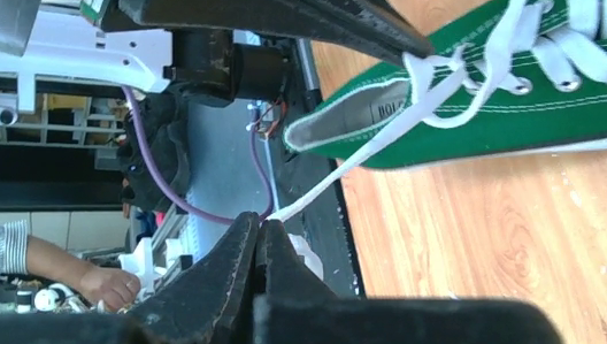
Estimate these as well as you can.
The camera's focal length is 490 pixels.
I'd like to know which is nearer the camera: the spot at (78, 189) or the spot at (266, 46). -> The spot at (266, 46).
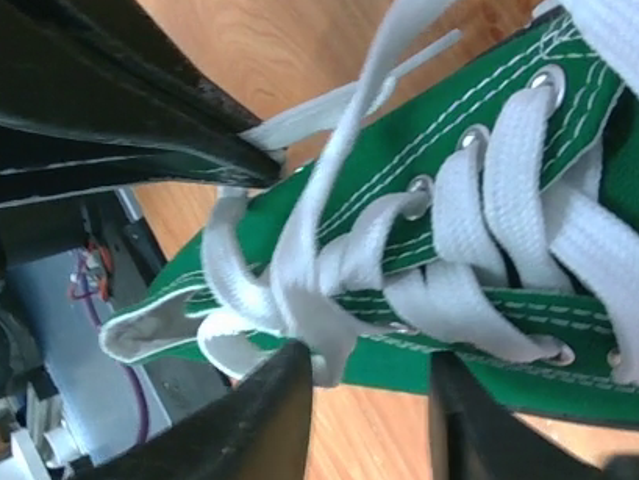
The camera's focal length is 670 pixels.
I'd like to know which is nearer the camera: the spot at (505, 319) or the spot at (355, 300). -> The spot at (505, 319).
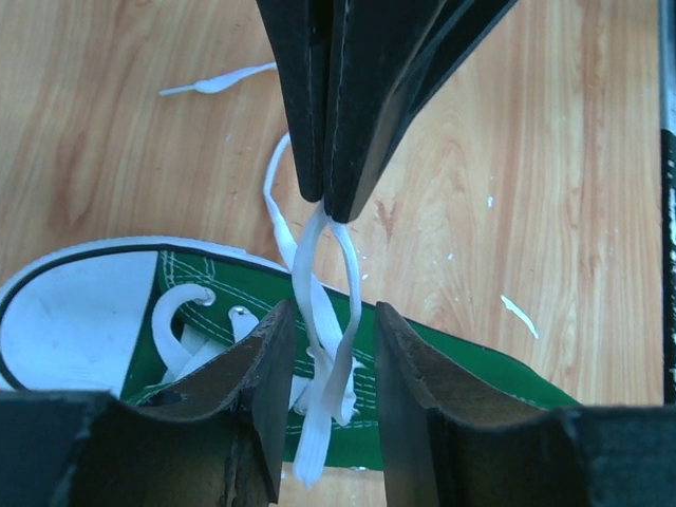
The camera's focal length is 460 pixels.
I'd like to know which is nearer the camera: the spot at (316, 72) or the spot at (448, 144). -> The spot at (316, 72).
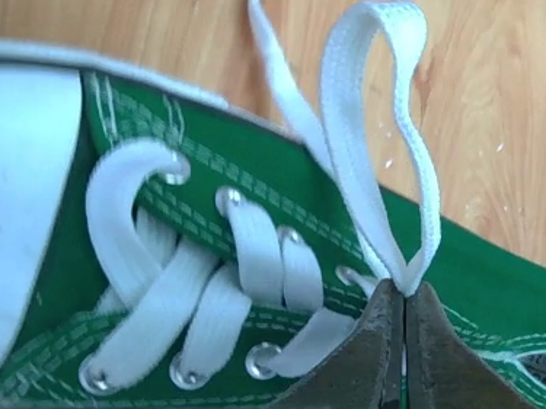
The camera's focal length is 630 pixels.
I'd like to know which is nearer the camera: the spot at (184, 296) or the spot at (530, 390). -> The spot at (184, 296).
